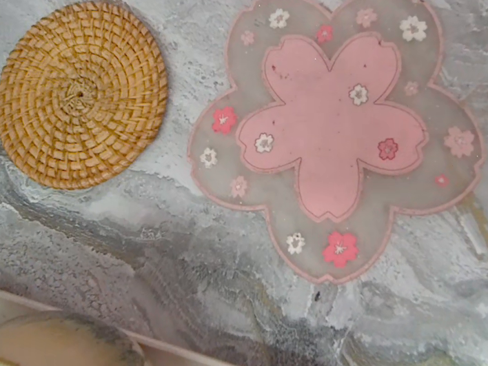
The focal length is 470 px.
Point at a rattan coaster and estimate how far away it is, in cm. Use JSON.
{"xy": [80, 94], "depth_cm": 27.6}
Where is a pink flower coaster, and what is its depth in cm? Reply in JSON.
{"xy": [333, 143], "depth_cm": 24.8}
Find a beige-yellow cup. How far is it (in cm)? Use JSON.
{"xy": [58, 358], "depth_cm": 16.8}
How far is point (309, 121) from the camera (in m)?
0.253
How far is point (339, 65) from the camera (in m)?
0.256
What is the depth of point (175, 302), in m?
0.247
